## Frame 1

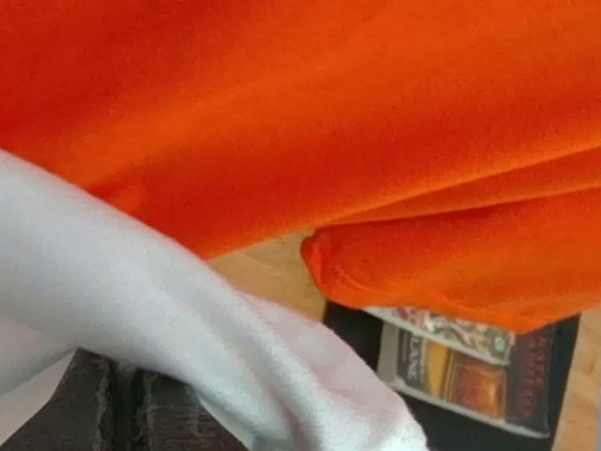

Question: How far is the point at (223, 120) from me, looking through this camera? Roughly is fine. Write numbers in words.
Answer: Thirty-eight centimetres.

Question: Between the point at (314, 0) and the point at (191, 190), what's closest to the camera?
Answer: The point at (314, 0).

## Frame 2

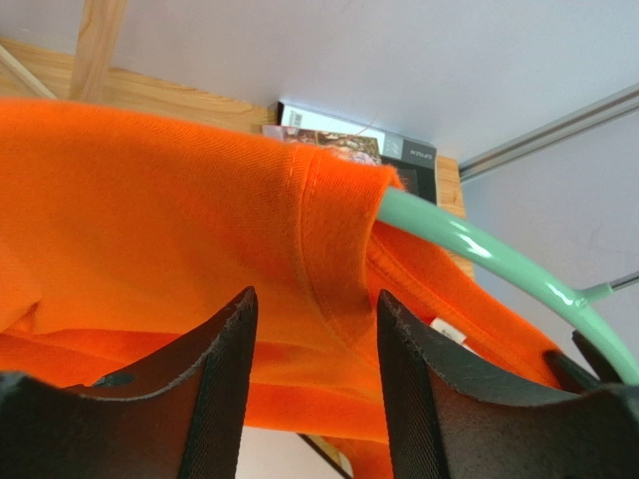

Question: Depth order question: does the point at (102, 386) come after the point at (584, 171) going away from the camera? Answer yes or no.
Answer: No.

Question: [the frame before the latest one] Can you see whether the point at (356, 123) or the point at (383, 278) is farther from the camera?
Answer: The point at (383, 278).

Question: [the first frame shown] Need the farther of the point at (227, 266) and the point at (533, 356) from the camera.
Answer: The point at (533, 356).

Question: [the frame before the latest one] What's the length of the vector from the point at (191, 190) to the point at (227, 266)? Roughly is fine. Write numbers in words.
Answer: Twenty-one centimetres.

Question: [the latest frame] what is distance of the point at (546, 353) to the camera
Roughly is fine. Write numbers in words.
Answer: Twenty-one centimetres.

